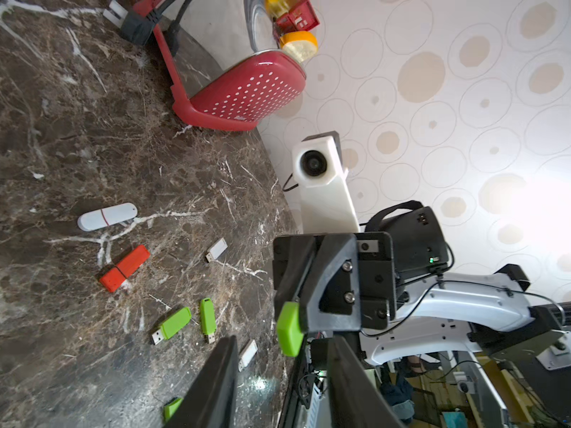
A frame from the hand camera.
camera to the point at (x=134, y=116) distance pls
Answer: 12.7 in
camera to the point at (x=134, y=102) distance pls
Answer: 13.0 in
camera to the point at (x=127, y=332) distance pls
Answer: 9.5 in
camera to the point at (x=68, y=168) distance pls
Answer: 9.2 in
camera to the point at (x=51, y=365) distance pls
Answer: 7.3 in
